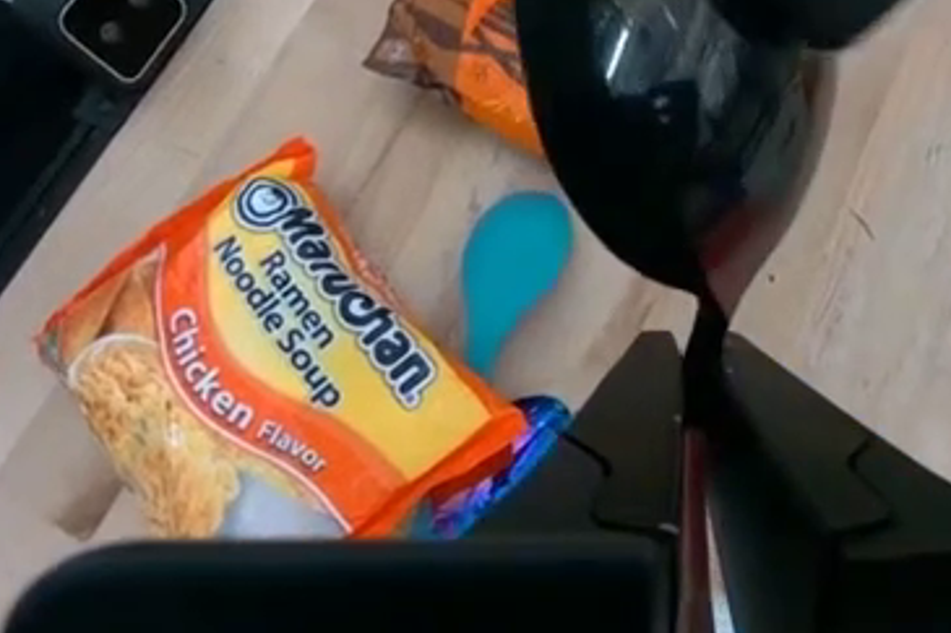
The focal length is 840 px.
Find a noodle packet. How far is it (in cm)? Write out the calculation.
Position in the image: (290, 415)
Edge pixels: (127, 482), (395, 303)
Apparent span = √((395 - 127)² + (482 - 303)²) = 322 px
Physical span ≈ 10.0 cm
Distance from the camera = focal length × physical span / apparent span = 840 × 10.0 / 322 = 26.1 cm
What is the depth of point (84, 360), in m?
0.276
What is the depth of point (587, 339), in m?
0.292
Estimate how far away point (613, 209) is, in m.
0.085
